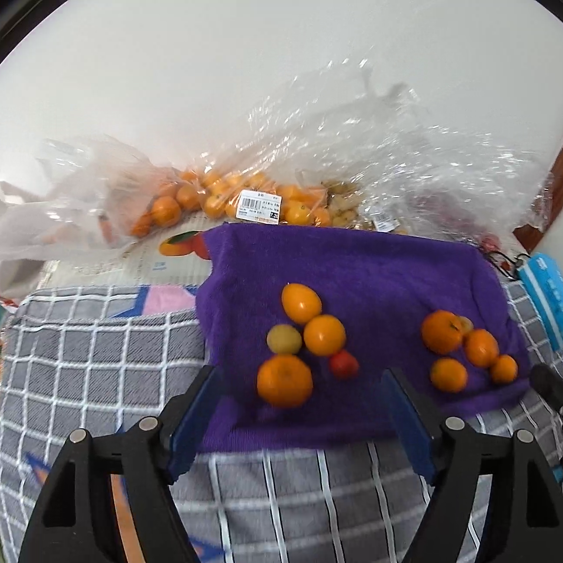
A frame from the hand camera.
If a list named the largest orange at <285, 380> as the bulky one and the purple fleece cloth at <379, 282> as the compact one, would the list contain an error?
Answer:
Yes.
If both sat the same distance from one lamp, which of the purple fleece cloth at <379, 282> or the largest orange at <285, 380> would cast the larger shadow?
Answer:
The purple fleece cloth.
